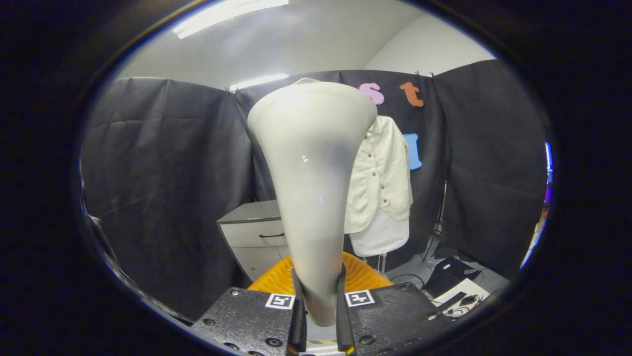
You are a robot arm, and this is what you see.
Does the garment steamer at (311,188) or the white form at (382,237) sit farther from the camera?
[1] the garment steamer [2] the white form
Answer:
[2]
How far from the camera would you say the grey-white cabinet at (254,232) is?
[1] 537 mm [2] 371 mm
Answer:
[1]
How far into the scene is the shirt at (382,173), counting from the camera?
[1] 721 mm [2] 1057 mm
Answer:
[1]
What is the distance between the camera and the surface at (184,189)?
[1] 1636 mm [2] 534 mm [3] 935 mm [4] 2863 mm
Answer:
[2]
Tell me how far into the scene the surface at (214,256) sits, measured from the camera.
[1] 612 mm [2] 325 mm [3] 1152 mm [4] 2169 mm
Answer:
[1]
